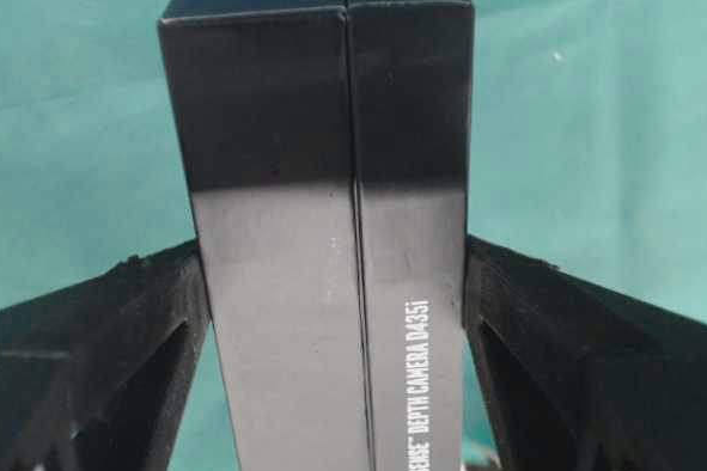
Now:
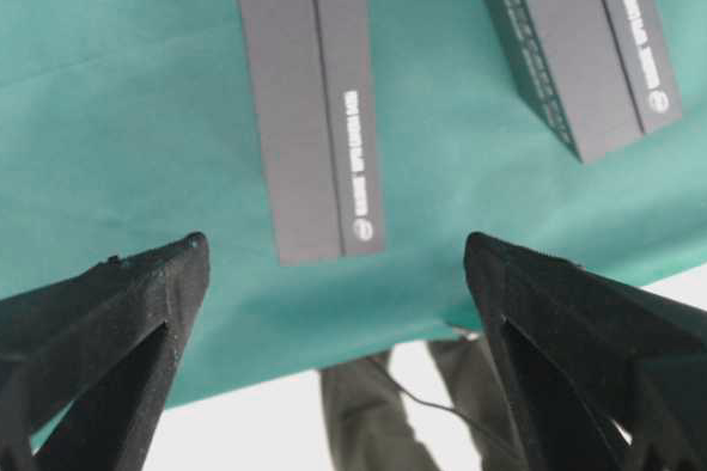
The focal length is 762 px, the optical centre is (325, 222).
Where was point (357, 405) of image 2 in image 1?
hidden
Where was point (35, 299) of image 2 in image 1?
on the gripper
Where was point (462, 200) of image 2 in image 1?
hidden
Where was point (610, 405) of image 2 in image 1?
on the gripper
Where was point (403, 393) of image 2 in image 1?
hidden
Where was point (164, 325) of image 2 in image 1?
on the gripper
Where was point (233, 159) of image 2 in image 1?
hidden
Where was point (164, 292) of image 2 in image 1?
on the gripper
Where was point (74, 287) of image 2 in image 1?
on the gripper
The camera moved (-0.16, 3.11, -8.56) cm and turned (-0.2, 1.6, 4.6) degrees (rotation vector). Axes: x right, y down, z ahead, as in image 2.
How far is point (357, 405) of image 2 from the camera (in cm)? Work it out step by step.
Match in image 1: hidden, so can't triangulate
Estimated depth ≈ 106.7 cm
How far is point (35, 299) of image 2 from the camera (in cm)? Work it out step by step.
Match in image 1: it moves with the camera, so can't triangulate
Estimated depth ≈ 11.7 cm
